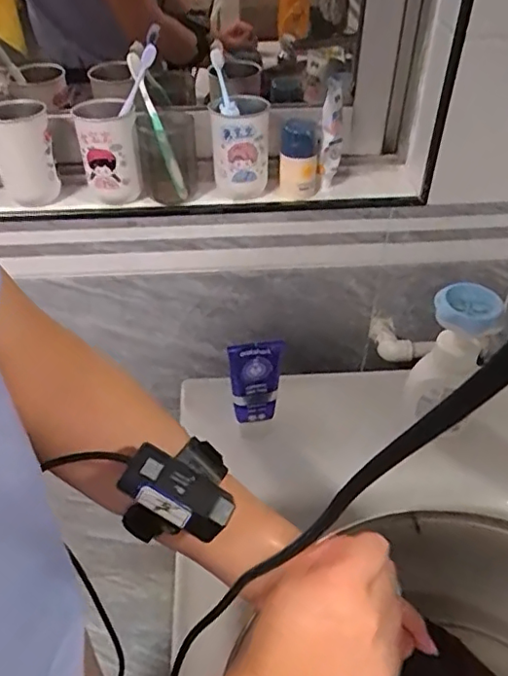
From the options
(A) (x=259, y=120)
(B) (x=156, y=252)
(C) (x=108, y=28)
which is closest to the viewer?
(A) (x=259, y=120)

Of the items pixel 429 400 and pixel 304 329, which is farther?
pixel 304 329

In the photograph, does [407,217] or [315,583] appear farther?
[407,217]

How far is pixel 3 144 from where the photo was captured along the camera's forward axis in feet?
2.340

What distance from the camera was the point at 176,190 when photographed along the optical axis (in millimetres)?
765

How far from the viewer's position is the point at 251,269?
837mm

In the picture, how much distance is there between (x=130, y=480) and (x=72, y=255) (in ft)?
1.646

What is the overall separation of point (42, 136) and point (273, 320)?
1.382 feet

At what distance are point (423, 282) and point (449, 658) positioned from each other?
1.803 ft

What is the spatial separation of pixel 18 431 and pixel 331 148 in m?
0.587

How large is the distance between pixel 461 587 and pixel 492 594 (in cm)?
2.9

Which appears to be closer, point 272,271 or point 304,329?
point 272,271

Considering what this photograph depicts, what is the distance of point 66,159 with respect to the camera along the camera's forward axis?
2.674ft

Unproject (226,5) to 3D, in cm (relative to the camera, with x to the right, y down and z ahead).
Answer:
(-10.2, -123.0, 208.1)

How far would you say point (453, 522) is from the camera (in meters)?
0.501

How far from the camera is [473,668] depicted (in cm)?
50.8

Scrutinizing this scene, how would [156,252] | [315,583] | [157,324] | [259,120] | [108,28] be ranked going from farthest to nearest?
[108,28]
[157,324]
[156,252]
[259,120]
[315,583]

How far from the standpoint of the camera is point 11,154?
72.0cm

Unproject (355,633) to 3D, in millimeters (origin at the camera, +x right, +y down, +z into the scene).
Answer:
(57, 166, 320)

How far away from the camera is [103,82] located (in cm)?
79.9

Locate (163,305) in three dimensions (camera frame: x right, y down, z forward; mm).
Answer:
(-137, -49, 869)

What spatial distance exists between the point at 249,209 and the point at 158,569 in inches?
39.05

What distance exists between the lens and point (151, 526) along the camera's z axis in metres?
0.386
